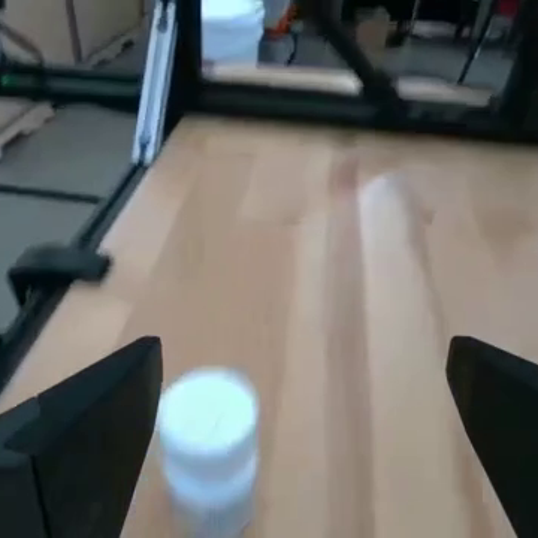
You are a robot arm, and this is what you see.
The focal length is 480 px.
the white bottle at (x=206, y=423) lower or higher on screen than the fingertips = lower
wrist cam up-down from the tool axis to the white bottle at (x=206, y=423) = 46 millimeters down
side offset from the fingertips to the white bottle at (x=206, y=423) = 27 millimeters left
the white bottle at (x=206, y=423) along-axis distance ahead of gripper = 33 millimeters
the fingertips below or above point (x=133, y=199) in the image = below
